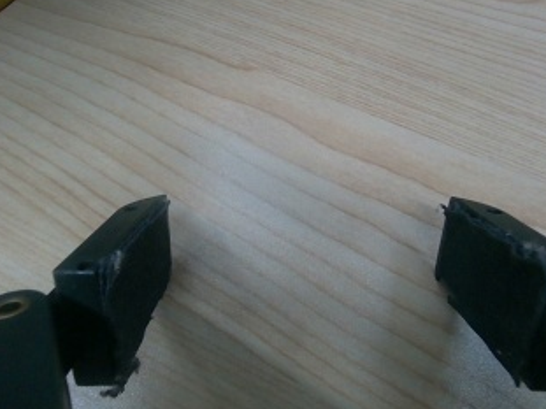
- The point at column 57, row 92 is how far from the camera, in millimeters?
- 141mm
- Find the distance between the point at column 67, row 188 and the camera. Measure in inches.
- 4.7in
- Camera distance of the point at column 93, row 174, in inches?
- 4.8in
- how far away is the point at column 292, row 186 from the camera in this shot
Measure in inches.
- 4.8in
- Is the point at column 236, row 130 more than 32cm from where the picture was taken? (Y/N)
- N
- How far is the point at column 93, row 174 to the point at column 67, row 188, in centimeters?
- 0.9cm
